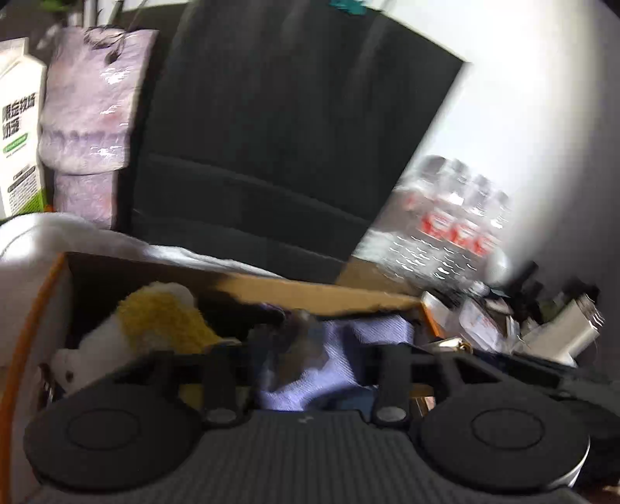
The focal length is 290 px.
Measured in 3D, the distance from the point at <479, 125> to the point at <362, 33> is 25.5 cm.
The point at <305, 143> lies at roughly 24.8 cm from the camera.
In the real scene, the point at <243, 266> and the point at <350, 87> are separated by 20.0 cm, point to point.
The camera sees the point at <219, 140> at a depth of 23.5 cm.
